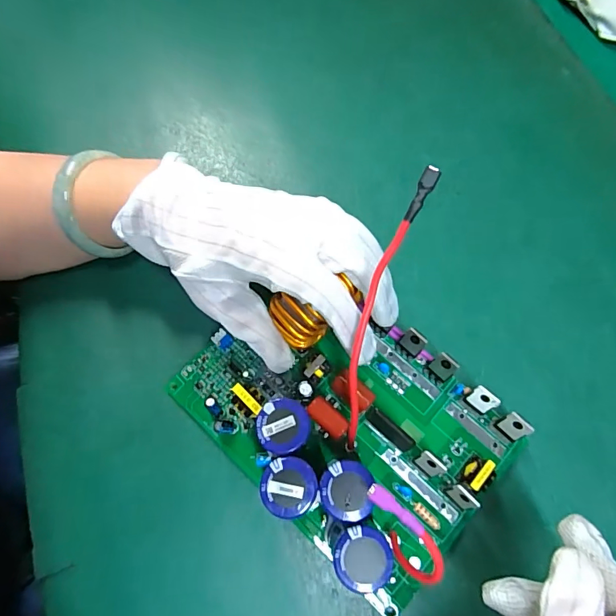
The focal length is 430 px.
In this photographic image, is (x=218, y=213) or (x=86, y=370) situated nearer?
(x=218, y=213)

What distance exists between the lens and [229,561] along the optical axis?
0.27m

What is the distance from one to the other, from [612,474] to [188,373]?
0.934 ft

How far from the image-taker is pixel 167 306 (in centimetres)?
31.9

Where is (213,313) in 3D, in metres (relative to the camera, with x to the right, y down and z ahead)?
(-0.056, 0.003, 0.258)

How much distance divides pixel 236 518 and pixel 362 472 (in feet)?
0.33

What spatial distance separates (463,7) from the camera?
39.5 centimetres

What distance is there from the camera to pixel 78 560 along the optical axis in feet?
0.89

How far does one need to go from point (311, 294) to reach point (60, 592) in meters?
0.24

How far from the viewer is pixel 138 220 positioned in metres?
0.26

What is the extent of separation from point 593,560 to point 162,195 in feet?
0.91

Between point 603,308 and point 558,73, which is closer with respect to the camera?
point 603,308

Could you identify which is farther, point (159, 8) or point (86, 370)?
point (159, 8)

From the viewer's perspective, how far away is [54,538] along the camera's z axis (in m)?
0.28

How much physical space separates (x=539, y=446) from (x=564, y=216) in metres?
0.17

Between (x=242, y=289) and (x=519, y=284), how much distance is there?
0.20 metres

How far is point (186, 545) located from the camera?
0.28 m

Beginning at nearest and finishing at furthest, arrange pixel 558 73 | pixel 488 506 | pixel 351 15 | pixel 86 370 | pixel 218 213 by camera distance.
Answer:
pixel 218 213
pixel 488 506
pixel 86 370
pixel 558 73
pixel 351 15

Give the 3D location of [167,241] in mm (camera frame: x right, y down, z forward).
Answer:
(-80, -38, 248)

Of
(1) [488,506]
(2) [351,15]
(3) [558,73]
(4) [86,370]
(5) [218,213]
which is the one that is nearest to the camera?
(5) [218,213]

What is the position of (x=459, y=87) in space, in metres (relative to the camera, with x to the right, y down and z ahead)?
(0.129, -0.189, 0.367)

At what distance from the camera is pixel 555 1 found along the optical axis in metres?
0.40

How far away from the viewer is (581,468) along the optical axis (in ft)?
0.92
